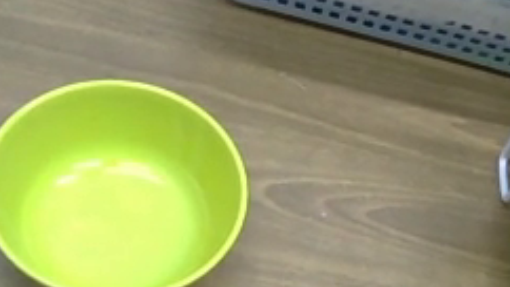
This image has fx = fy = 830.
Is the width of the lime green bowl @ x=112, y=184 small enough for fingers that open to 0.2 metres? Return a boolean. Answer: true
Holding the camera still, in which sideways direction must the lime green bowl @ x=112, y=184 be moved to be centred in the image? Answer: right
